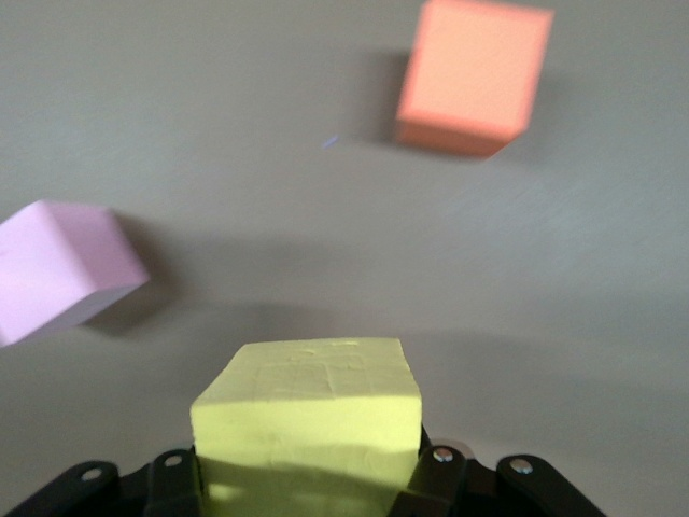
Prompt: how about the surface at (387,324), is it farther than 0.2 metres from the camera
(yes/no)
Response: Yes

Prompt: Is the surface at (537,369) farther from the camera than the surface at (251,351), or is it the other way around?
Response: The surface at (537,369) is deeper.

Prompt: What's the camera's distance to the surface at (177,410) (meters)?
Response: Roughly 0.295 metres from the viewpoint.

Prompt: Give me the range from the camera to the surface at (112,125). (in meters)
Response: I'd say 0.286 metres.

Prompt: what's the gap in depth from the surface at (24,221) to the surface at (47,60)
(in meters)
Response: I'd say 0.059 metres.

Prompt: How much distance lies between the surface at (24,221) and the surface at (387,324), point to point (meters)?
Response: The distance is about 0.222 metres.

